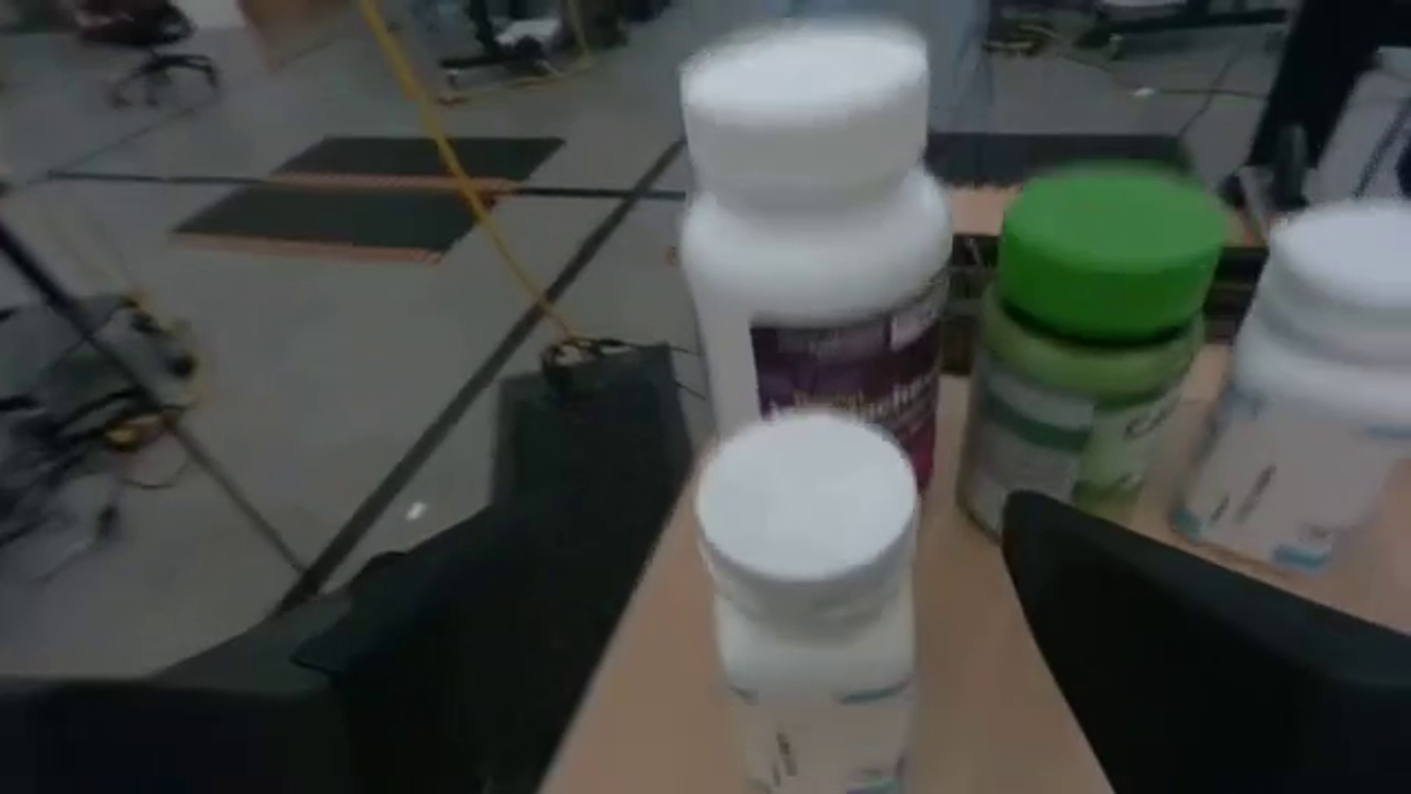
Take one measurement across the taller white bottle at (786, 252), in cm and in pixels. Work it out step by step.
Real size ~ 5.9 cm
Endpoints: (682, 252), (949, 252)
Size in the image = 949 - 682 = 267 px
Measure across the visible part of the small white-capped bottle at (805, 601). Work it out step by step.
Real size ~ 3.7 cm
Endpoints: (713, 601), (913, 601)
Size in the image = 913 - 713 = 200 px
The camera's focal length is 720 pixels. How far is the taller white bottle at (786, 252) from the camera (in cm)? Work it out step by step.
Depth = focal length * real size / size in the image = 720 * 5.9 / 267 = 15.9 cm
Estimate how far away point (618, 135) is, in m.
2.994
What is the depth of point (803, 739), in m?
0.135
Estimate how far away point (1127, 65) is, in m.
2.969
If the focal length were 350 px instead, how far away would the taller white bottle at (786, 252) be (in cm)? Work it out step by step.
Depth = focal length * real size / size in the image = 350 * 5.9 / 267 = 7.7 cm
